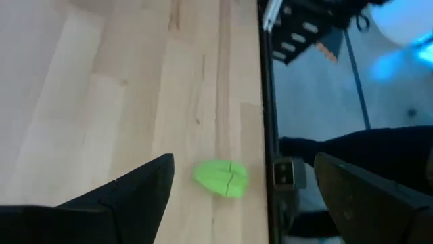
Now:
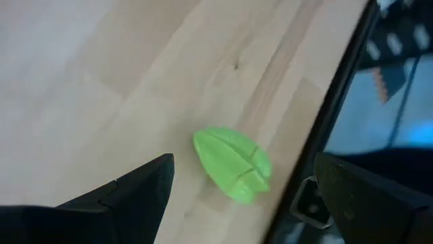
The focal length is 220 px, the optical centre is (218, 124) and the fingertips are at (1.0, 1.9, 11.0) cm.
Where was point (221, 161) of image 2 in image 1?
[214, 180]
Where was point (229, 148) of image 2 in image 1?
[216, 171]
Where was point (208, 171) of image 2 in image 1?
[212, 189]
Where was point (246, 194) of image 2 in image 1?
[238, 190]
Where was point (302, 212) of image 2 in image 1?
[279, 183]
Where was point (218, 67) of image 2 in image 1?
[188, 128]
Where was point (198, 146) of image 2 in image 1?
[198, 177]
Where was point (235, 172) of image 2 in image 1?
[226, 182]
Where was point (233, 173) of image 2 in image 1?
[225, 183]
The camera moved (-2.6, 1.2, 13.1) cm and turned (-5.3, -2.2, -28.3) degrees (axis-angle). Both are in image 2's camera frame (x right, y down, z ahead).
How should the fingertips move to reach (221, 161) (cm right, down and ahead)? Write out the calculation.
In image 1: (214, 180)
Lens distortion: small
Without the rotation = (214, 180) rotated by (5.3, 2.2, 28.3) degrees = (201, 153)
Shift in x = 201 - 221 = -20 px
Pixels from centre = 201 - 218 = -17 px
Depth = (focal length × move right - pixels from centre × move ahead) / shift = (220 × (-2.6) - (-17) × 13.1) / (-20) = (-572 - (-222.7)) / (-20) = -349.3 / (-20) = 17.5 cm
Right of the camera = (x - centre x) × depth / focal length = (221 - 218) × 17.5 / 220 = 0.2 cm
Down from the camera = (y - centre y) × depth / focal length = (161 - 124) × 17.5 / 220 = 2.9 cm
From the fingertips = (right, down, depth) - fingertips = (0.2, 2.9, 17.5) - (1.0, 1.9, 11.0) = (-0.8, 1.0, 6.5) cm
Would closing now pinch that exact spot? no
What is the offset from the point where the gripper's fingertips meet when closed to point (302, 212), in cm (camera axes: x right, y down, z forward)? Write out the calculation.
In image 1: (279, 183)
Lens distortion: small
Without the rotation = (279, 183) rotated by (5.3, 2.2, 28.3) degrees = (256, 186)
Shift in x = 256 - 302 = -46 px
Pixels from centre = 256 - 218 = 38 px
Depth = (focal length × move right - pixels from centre × move ahead) / shift = (220 × (-2.6) - 38 × 13.1) / (-46) = (-572 - 497.8) / (-46) = -1069.8 / (-46) = 23.3 cm
Right of the camera = (x - centre x) × depth / focal length = (302 - 218) × 23.3 / 220 = 8.9 cm
Down from the camera = (y - centre y) × depth / focal length = (212 - 124) × 23.3 / 220 = 9.3 cm
From the fingertips = (right, down, depth) - fingertips = (8.9, 9.3, 23.3) - (1.0, 1.9, 11.0) = (7.9, 7.4, 12.3) cm
Would closing now pinch that exact spot? no
